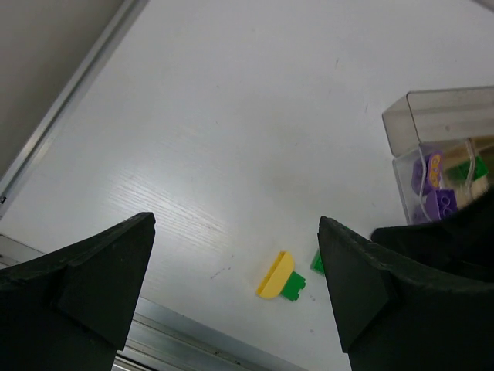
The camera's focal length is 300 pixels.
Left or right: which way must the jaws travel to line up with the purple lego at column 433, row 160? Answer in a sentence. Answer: The purple lego at column 433, row 160 lies to the gripper's right.
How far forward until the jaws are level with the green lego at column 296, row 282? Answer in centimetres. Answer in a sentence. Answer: The remaining forward travel before the fingers are even with the green lego at column 296, row 282 is 6.3 cm.
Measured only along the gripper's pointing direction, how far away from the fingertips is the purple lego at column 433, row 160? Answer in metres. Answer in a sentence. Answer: The remaining forward travel before the fingers are even with the purple lego at column 433, row 160 is 0.225 m.
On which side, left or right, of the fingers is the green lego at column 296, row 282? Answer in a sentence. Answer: Relative to the end effector, the green lego at column 296, row 282 falls on the right.
